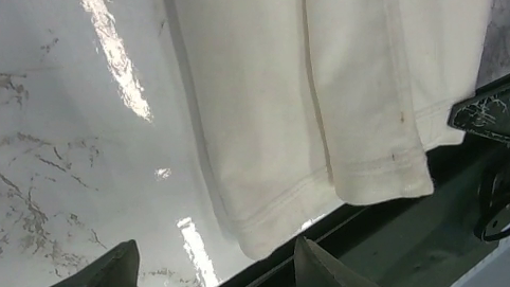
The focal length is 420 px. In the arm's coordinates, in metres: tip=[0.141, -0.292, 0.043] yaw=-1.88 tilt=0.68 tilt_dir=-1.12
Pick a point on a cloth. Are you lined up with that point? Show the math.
Cloth: pixel (333, 54)
Where the gripper would land if lowered straight down: (171, 212)
Gap right in the image ≈ 0.075 m
Gap up in the image ≈ 0.061 m
Image right, in the arm's axes = (cos(yaw), sin(yaw)) = (cos(-1.88), sin(-1.88)) = (-0.304, -0.953)
Image up, in the arm's axes = (-sin(yaw), cos(yaw)) = (0.953, -0.304)
Move = gap right × image right + gap up × image up = 0.075 × (-0.304, -0.953) + 0.061 × (0.953, -0.304) = (0.035, -0.090) m
New position = tip + move = (0.141, -0.292) + (0.035, -0.090) = (0.176, -0.382) m
Length of the move = √(0.035² + (-0.090)²) = 0.097 m
Lined up (within 0.02 m)? 0.097 ≥ 0.02, so no
